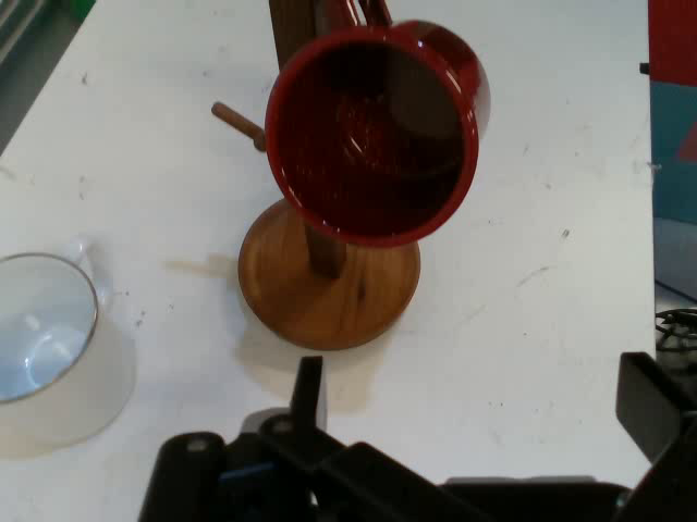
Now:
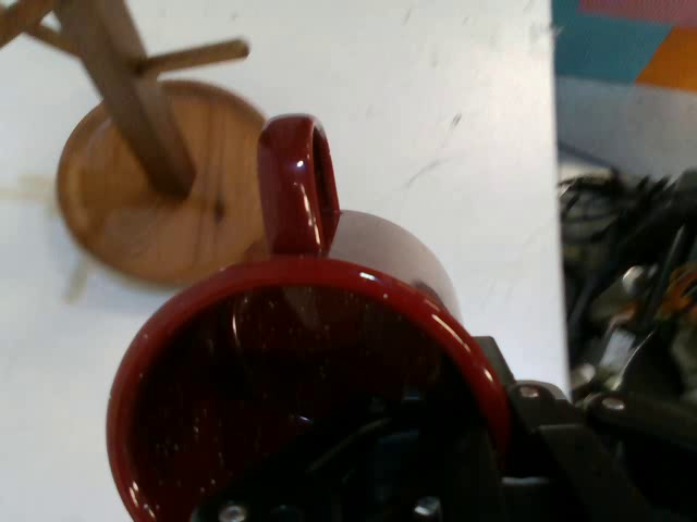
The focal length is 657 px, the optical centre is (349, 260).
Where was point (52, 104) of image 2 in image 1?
[236, 204]
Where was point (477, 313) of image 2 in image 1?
[584, 397]
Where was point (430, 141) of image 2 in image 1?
[543, 249]
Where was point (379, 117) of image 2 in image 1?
[498, 227]
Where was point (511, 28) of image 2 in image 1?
[615, 163]
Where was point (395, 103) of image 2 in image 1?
[513, 217]
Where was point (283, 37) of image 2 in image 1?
hidden
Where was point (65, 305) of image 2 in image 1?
[235, 357]
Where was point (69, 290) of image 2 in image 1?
[239, 347]
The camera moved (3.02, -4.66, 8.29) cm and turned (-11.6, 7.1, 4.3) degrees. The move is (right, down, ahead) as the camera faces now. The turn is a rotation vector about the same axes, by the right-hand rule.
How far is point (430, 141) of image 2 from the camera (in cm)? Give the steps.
Same point in image 1: (543, 249)
Lens distortion: small
Corrected for the turn = (543, 249) rotated by (11.6, -7.1, -4.3) degrees = (454, 104)
Disparity in y = 104 - 141 = -37 px
Pixels from centre = 104 - 260 = -156 px
Depth = (focal length · move down - pixels from centre · move ahead) / disparity = (657 · (-4.66) - (-156) · 8.29) / (-37) = (-3061.62 - (-1293.24)) / (-37) = -1768.38 / (-37) = 47.8 cm
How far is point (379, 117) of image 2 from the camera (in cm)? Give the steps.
Same point in image 1: (498, 227)
Lens distortion: small
Corrected for the turn = (498, 227) rotated by (11.6, -7.1, -4.3) degrees = (410, 84)
Disparity in y = 84 - 117 = -33 px
Pixels from centre = 84 - 260 = -176 px
Depth = (focal length · move down - pixels from centre · move ahead) / disparity = (657 · (-4.66) - (-176) · 8.29) / (-33) = (-3061.62 - (-1459.04)) / (-33) = -1602.58 / (-33) = 48.6 cm
